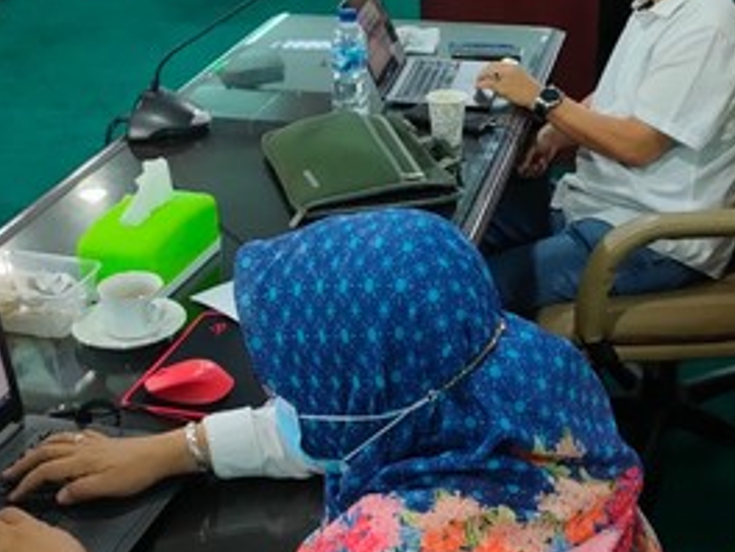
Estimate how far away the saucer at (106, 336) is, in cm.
151.7
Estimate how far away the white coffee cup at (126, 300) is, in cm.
151.8
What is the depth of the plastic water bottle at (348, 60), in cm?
226.6
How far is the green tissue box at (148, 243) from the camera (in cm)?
165.1
